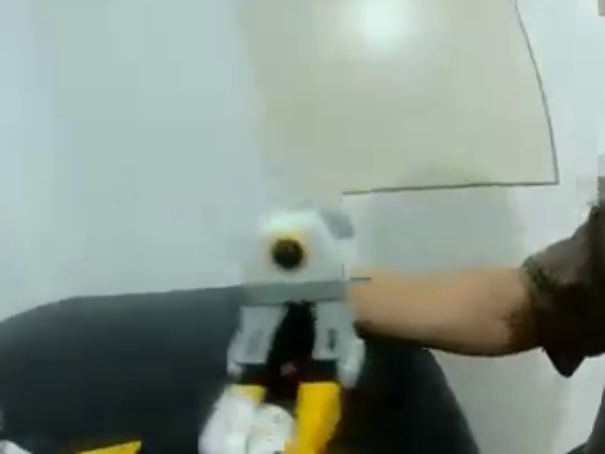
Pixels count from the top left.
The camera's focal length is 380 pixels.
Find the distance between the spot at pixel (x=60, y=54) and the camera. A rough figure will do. 69 centimeters
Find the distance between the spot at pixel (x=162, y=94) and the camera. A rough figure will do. 69 centimeters
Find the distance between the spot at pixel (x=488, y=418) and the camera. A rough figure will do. 69 centimeters
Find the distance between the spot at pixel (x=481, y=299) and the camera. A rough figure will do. 30 centimeters
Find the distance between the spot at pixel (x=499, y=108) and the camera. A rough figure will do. 67 centimeters
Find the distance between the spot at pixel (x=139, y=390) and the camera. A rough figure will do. 28 centimeters
